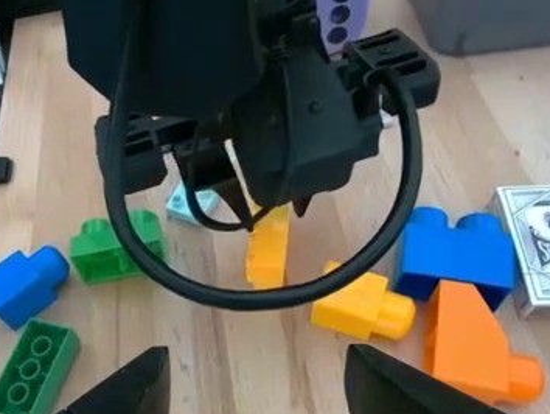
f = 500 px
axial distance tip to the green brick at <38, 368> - 176 millimetres
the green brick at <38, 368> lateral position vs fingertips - left by 116 millimetres
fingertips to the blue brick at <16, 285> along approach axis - 214 millimetres
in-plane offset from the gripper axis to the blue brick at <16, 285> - left by 138 millimetres, down by 66 millimetres
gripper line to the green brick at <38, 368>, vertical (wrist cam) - down by 106 millimetres
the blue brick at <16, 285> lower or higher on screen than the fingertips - higher
